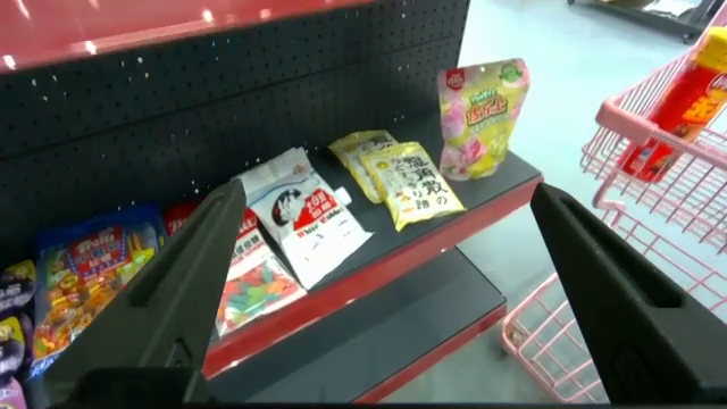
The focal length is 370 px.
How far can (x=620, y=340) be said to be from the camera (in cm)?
8.6

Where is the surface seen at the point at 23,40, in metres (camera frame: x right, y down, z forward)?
(-0.179, -0.090, 0.193)

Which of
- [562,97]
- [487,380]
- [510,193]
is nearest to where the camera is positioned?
[510,193]

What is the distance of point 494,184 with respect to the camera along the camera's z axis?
0.689 metres

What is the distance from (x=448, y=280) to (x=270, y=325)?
2.002 feet

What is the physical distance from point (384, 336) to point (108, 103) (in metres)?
0.719

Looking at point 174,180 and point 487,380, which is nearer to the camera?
point 174,180

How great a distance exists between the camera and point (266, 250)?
1.762 feet

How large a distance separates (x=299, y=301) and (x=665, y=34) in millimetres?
3429

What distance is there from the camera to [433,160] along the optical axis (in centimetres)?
73.9

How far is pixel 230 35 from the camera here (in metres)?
0.541

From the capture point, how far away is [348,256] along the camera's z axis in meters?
0.570

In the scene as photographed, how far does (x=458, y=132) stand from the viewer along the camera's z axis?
25.13 inches

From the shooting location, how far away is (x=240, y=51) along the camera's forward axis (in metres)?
0.561

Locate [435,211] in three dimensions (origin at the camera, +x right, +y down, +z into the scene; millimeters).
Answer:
(122, 0, 624)

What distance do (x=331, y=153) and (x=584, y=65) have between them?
2.288 m

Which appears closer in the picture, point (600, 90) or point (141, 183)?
point (141, 183)

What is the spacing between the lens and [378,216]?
2.072 feet

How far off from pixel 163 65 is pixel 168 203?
0.240 metres

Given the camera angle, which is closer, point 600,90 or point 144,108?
point 144,108

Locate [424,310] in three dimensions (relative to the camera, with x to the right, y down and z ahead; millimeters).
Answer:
(156, 252, 942)

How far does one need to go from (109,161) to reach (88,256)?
0.142 meters

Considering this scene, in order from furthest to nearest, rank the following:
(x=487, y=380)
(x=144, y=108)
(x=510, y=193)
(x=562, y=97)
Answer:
(x=562, y=97), (x=487, y=380), (x=510, y=193), (x=144, y=108)
